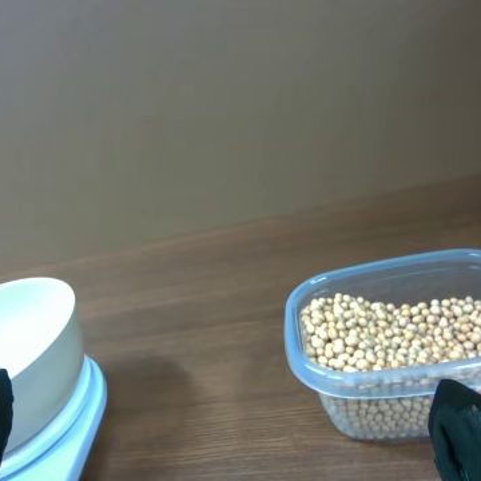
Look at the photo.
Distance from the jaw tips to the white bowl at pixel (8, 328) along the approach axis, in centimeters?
25 cm along the approach axis.
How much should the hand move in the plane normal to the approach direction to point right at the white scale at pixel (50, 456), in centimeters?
The gripper should go 12 cm to the left and 19 cm down.
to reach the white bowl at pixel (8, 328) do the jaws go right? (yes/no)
no
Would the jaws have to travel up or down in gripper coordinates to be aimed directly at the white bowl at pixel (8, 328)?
For pointing at the white bowl at pixel (8, 328), the required vertical shift in the tool frame is down.
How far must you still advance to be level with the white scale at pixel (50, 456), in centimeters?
Estimated 14 cm.
